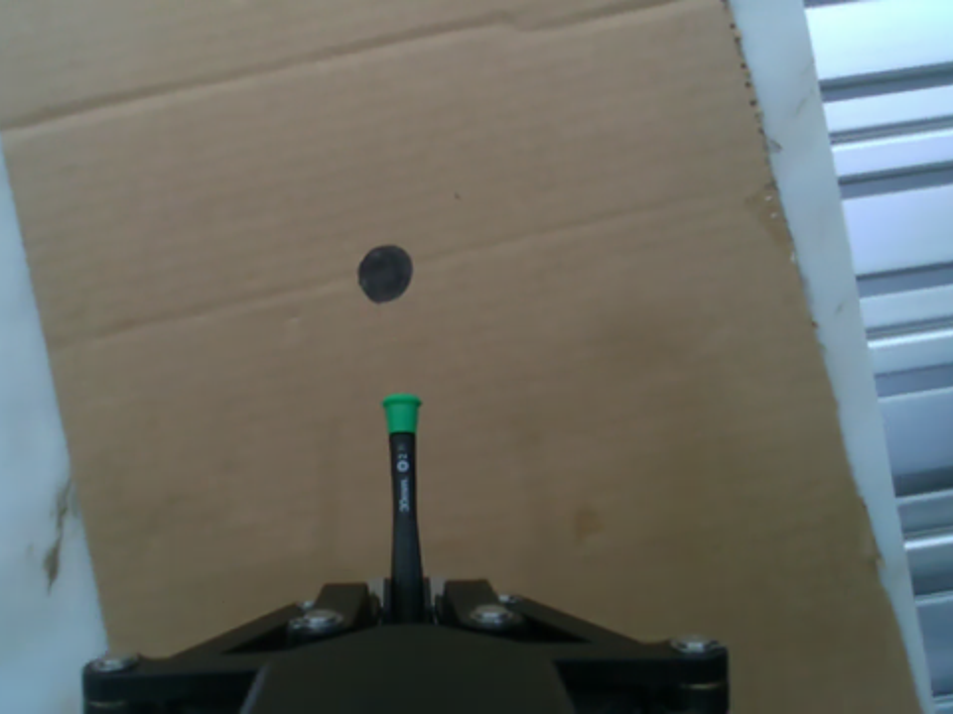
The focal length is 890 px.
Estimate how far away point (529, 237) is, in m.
0.348
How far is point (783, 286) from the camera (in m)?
0.349
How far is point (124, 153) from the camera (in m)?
0.351
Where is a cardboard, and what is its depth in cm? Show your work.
Position in the image: (249, 139)
Endpoints: (52, 356), (818, 356)
Size in pixels = 818 − 52 = 766 px
Real size ≈ 29.6 cm
Depth = focal length × real size ÷ size in pixels = 890 × 29.6 ÷ 766 = 34.4 cm
